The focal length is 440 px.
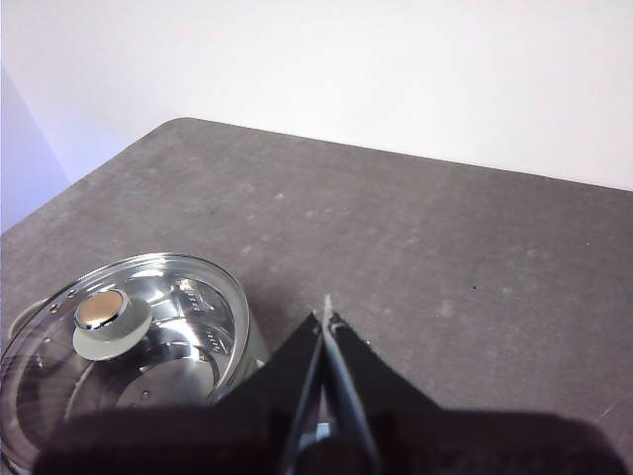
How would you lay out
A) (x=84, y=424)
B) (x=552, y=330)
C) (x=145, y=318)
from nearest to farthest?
(x=84, y=424), (x=145, y=318), (x=552, y=330)

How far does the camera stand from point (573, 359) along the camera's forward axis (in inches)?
19.92

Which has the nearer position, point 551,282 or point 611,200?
point 551,282

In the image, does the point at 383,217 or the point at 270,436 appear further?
the point at 383,217

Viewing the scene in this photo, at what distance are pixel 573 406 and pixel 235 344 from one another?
0.355m

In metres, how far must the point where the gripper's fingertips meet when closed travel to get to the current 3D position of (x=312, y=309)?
0.473

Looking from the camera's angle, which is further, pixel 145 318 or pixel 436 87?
pixel 436 87

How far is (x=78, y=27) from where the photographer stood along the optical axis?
3.499ft

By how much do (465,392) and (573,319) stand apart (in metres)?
0.172

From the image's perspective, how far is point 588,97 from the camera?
663 mm

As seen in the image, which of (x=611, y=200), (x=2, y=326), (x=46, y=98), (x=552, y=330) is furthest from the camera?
(x=46, y=98)

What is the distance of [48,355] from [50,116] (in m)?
1.172

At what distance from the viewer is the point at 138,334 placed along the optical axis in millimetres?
383

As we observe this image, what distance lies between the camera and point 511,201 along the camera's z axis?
2.373 ft

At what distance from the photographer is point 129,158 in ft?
3.142

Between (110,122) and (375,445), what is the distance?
1364 millimetres

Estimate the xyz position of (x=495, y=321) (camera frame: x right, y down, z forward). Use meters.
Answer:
(0.212, 0.105, 0.555)

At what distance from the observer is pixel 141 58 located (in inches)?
40.86

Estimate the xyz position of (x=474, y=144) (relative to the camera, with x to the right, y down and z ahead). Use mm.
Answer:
(266, -162, 794)

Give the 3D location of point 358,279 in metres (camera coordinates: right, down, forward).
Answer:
(0.048, 0.062, 0.632)

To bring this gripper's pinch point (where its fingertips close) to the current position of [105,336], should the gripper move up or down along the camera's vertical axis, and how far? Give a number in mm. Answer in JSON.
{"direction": "down", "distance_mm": 58}

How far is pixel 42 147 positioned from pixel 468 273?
4.661 feet

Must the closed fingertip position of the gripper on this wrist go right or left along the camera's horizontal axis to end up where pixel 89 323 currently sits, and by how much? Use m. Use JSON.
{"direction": "left", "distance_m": 0.192}

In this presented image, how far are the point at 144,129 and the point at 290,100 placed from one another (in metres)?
0.492

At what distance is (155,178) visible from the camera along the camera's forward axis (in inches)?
34.93

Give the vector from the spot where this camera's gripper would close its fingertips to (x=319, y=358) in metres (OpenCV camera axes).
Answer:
(-0.001, 0.004, -0.023)

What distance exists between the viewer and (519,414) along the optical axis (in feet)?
0.192
